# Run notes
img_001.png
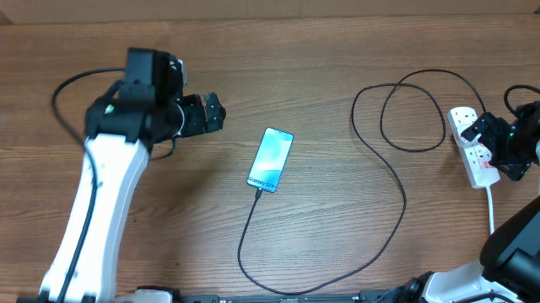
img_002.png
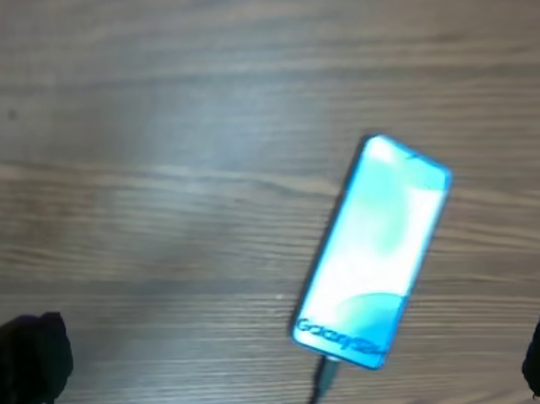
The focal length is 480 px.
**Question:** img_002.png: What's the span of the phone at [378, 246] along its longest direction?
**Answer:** 15.7 centimetres

